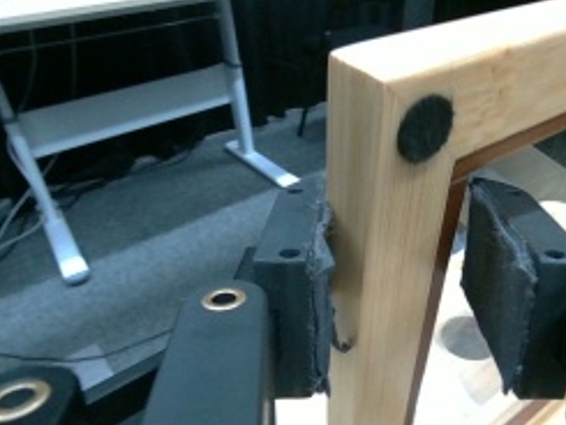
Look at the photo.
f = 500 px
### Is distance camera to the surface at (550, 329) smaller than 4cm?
no

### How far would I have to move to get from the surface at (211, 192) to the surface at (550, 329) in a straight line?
around 189cm

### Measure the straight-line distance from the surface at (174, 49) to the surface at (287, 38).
around 51cm

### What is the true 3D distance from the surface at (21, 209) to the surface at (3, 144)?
around 22cm

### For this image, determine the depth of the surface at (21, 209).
around 188cm

